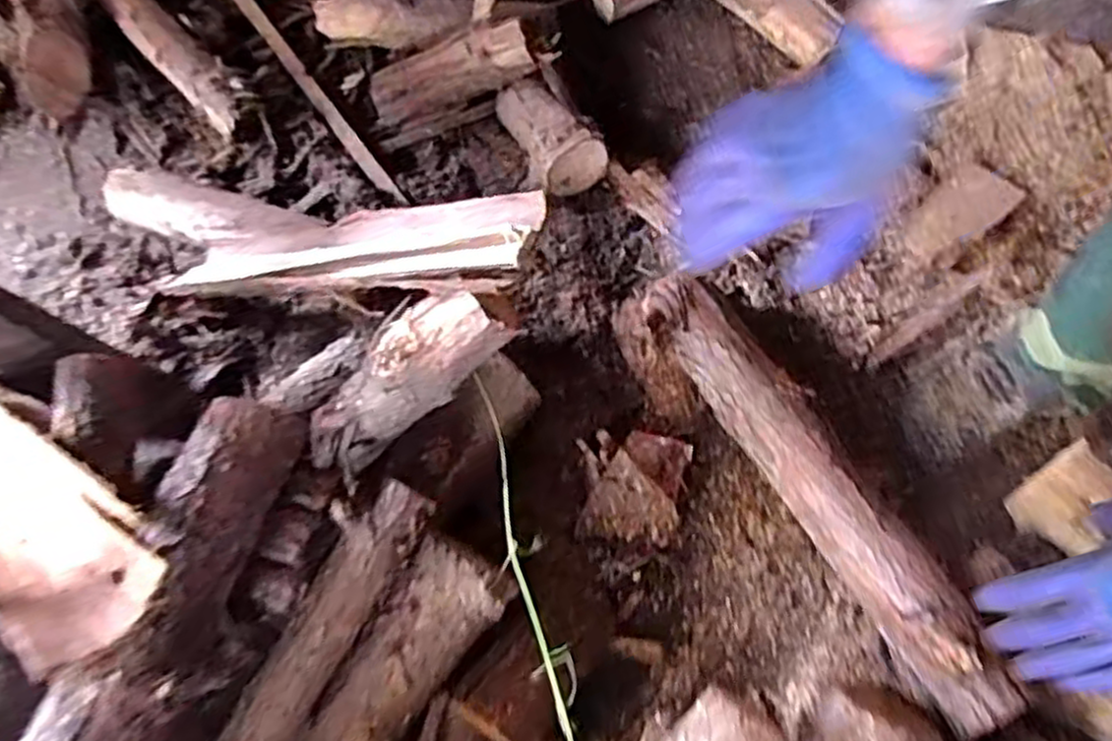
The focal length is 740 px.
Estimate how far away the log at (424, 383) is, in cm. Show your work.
Edge pixels: (480, 298), (317, 467)
Real size ≈ 20.6 cm
Size in the image = √((480 − 317)² + (467 − 298)²) = 235 px
Depth = focal length × real size ÷ size in the image = 740 × 20.6 ÷ 235 = 64.9 cm
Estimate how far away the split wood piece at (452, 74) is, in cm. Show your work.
Edge pixels: (374, 111), (527, 40)
Real size ≈ 20.5 cm
Size in the image = √((527 − 374)² + (111 − 40)²) = 169 px
Depth = focal length × real size ÷ size in the image = 740 × 20.5 ÷ 169 = 89.8 cm
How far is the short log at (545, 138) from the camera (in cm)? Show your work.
Edge pixels: (523, 79), (583, 194)
Real size ≈ 15.7 cm
Size in the image = √((583 − 523)² + (194 − 79)²) = 130 px
Depth = focal length × real size ÷ size in the image = 740 × 15.7 ÷ 130 = 89.4 cm
